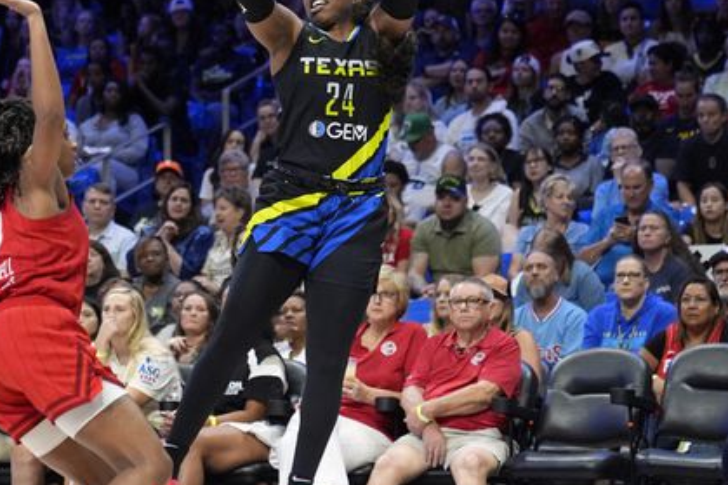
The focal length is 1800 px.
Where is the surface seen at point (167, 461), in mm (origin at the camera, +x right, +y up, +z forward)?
(-531, -592, 4878)

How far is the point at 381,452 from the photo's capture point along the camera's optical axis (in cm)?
862

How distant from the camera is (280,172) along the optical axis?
5.60m

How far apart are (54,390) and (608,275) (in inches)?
243

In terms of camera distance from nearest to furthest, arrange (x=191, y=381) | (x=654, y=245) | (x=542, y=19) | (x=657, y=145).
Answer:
1. (x=191, y=381)
2. (x=654, y=245)
3. (x=657, y=145)
4. (x=542, y=19)

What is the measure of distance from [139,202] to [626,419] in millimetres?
6678

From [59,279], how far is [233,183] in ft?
24.5

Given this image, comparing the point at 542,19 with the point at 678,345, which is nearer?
the point at 678,345

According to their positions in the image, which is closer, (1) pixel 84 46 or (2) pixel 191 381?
(2) pixel 191 381

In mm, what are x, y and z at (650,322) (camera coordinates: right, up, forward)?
(1453, -405, 9210)

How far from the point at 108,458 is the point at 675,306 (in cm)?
511

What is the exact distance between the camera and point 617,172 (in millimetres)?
10833

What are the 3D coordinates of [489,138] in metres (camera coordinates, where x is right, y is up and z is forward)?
(0.85, 0.71, 12.29)

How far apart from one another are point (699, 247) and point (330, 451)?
3.13m

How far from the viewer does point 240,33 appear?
1589cm

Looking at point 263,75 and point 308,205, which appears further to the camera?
point 263,75

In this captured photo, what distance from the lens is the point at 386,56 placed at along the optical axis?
5.61m

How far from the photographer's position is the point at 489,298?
8737mm

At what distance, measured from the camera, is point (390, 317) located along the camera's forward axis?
9.00m

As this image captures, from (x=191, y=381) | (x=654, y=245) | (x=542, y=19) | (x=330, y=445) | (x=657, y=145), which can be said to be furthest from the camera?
(x=542, y=19)

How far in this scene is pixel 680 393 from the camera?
848 centimetres

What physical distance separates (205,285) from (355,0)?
474 cm

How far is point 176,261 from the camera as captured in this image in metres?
11.2
